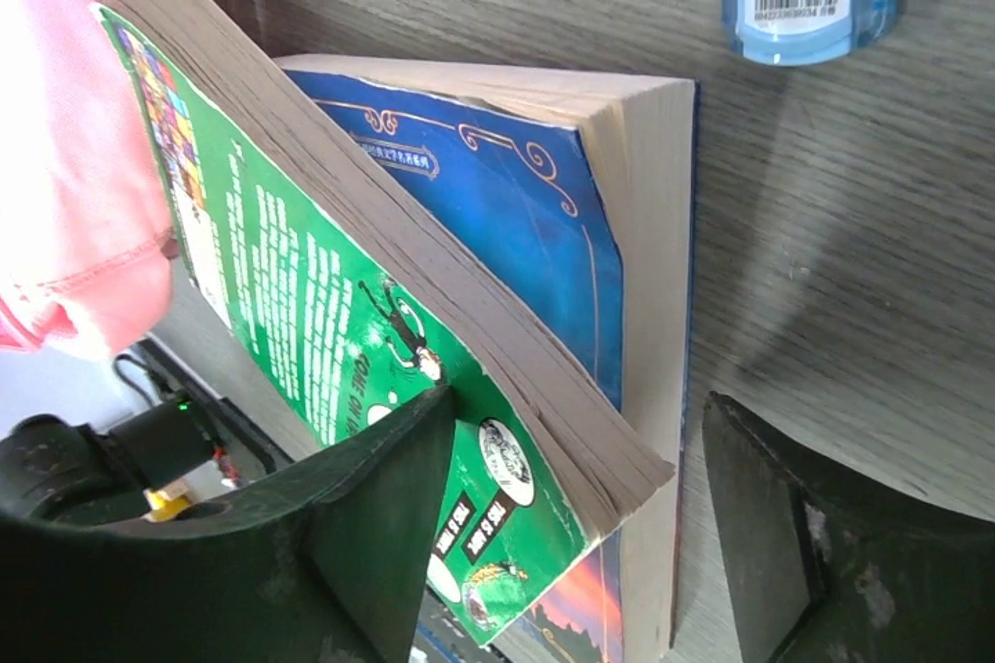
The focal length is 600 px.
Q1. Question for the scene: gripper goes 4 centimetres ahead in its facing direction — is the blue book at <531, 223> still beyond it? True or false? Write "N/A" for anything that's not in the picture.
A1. False

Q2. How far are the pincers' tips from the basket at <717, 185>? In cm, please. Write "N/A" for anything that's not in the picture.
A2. N/A

